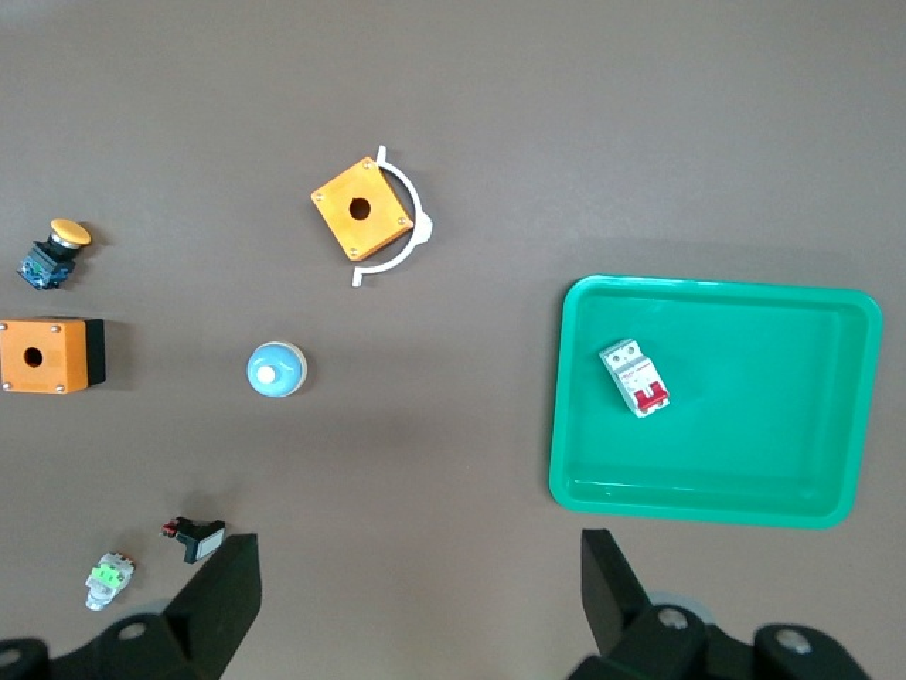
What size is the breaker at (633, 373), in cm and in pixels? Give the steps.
Physical span ≈ 7.8 cm
Opposite edges: (617, 344), (655, 410)
Span in the image = sqrt((655 - 617)^2 + (410 - 344)^2) = 76 px
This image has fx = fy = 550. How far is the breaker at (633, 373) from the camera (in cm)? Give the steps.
Distance = focal length * physical span / span in the image = 550 * 7.8 / 76 = 56.4 cm
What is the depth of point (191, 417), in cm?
65.1
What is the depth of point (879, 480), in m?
0.61
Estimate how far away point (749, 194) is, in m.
0.58
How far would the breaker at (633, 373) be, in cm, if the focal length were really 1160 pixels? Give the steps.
Distance = focal length * physical span / span in the image = 1160 * 7.8 / 76 = 119.1 cm
